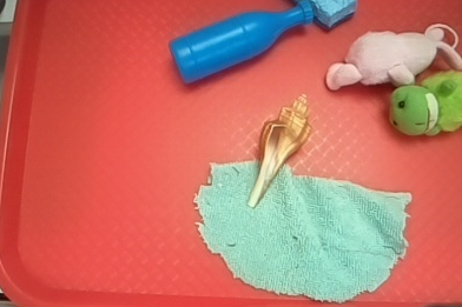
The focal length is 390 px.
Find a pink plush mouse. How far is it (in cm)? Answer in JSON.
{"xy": [380, 57], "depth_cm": 26.4}
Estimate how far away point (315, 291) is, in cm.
27.5
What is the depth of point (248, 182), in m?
0.280
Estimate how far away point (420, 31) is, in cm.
30.0
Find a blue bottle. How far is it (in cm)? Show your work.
Pixel: (230, 41)
Edges: (177, 63), (311, 9)
Apparent span = √((311 - 177)² + (63 - 9)²) = 144 px
Actual span ≈ 10.7 cm
Distance = focal length × actual span / apparent span = 390 × 10.7 / 144 = 29.0 cm
